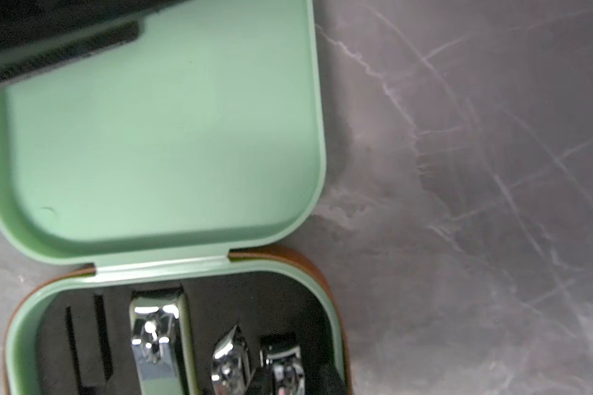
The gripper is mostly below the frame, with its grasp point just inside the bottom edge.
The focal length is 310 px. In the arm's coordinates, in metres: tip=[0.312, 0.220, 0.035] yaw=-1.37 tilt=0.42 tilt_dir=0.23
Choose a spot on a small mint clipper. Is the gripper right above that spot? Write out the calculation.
Small mint clipper: at (159, 311)
Going straight down, the gripper lands at: (280, 386)
Offset right in the picture ~ -0.038 m
Offset up in the picture ~ 0.021 m
Picture right, in the arm's axes = (cos(yaw), sin(yaw)) = (cos(-1.37), sin(-1.37)) = (0.199, -0.980)
Picture up, in the arm's axes = (-sin(yaw), cos(yaw)) = (0.980, 0.199)
Move = offset right * picture right + offset up * picture up = -0.038 * (0.199, -0.980) + 0.021 * (0.980, 0.199) = (0.013, 0.041) m
New position = tip + move = (0.312, 0.220) + (0.013, 0.041) = (0.325, 0.261) m
Length of the move = sqrt(0.013**2 + 0.041**2) = 0.043 m
Lined up (within 0.02 m)? 0.043 >= 0.02, so no
